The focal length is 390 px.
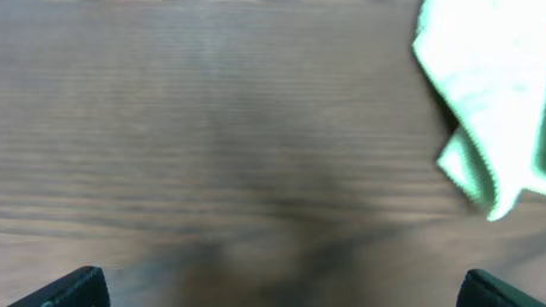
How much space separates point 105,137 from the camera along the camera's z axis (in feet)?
0.745

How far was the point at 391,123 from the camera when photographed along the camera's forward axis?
247mm

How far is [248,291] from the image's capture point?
0.627 ft

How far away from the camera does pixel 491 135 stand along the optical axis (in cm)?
20.2

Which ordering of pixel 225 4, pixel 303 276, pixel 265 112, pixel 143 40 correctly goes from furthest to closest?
pixel 225 4 > pixel 143 40 > pixel 265 112 > pixel 303 276

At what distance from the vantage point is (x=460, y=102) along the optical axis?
0.732ft

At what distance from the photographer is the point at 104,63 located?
25.4 centimetres

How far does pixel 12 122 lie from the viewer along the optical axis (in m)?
0.227

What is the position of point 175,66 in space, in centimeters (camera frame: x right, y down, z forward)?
(-6.5, -5.8, 25.7)

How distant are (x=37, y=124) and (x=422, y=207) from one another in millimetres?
231

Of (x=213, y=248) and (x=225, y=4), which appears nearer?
(x=213, y=248)

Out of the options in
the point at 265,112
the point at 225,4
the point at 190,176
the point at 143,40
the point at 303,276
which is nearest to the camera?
the point at 303,276

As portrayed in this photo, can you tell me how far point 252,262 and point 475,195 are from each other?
0.132 meters

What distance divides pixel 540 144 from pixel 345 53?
0.449 ft

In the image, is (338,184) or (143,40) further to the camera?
(143,40)

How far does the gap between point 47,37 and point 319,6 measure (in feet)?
0.643

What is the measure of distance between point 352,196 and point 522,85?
11.8 cm

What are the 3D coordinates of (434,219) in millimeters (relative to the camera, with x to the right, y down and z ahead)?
(92, 37, 216)

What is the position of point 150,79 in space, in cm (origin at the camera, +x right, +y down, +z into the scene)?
(-7.9, -4.8, 25.0)

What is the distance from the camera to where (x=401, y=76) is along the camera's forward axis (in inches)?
10.53

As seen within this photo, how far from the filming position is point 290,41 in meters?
0.276

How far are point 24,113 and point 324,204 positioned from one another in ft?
0.611
